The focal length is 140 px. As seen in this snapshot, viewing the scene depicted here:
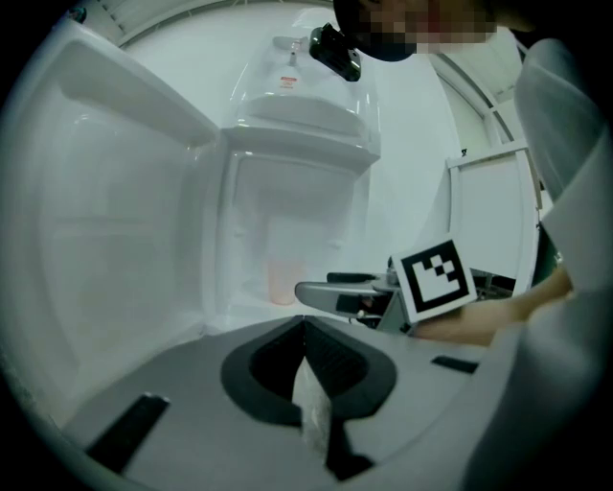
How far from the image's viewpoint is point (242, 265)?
393mm

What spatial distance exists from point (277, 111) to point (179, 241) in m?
0.258

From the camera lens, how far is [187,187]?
0.180 metres

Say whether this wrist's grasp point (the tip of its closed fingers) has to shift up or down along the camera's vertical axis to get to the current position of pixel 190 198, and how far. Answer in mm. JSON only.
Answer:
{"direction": "up", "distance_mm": 127}

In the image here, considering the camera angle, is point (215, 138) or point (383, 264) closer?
point (215, 138)

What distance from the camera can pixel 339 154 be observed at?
9.63 inches

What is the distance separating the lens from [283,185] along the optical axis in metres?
0.378

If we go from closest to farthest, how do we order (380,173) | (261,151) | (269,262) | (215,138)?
(215,138)
(261,151)
(269,262)
(380,173)

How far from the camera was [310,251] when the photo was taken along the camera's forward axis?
1.438 ft

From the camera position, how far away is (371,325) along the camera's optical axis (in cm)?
13.5

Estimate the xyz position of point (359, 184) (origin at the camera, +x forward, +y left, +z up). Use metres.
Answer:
(0.271, -0.107, 0.123)

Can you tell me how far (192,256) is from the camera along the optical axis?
7.88 inches

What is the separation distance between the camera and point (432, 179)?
595 millimetres

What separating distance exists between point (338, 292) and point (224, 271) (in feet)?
0.740

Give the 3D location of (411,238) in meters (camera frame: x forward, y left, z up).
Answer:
(0.612, -0.507, 0.034)

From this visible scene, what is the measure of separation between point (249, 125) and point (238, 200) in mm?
142

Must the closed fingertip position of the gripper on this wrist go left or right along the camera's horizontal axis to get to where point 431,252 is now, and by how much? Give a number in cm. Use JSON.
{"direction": "right", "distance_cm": 10.1}

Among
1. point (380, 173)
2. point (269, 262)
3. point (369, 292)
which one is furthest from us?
point (380, 173)

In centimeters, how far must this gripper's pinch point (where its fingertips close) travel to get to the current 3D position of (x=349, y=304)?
4.9

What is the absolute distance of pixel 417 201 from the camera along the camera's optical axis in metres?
0.594

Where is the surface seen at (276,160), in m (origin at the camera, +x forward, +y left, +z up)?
(0.252, 0.059, 0.163)

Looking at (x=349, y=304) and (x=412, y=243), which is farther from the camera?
(x=412, y=243)

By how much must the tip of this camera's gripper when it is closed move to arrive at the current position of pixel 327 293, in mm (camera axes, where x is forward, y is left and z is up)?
(43, -14, 0)

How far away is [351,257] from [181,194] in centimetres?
32.3

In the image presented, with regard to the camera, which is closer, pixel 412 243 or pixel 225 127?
pixel 225 127

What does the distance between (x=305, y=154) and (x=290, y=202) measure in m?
0.178

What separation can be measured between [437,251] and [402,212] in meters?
0.609
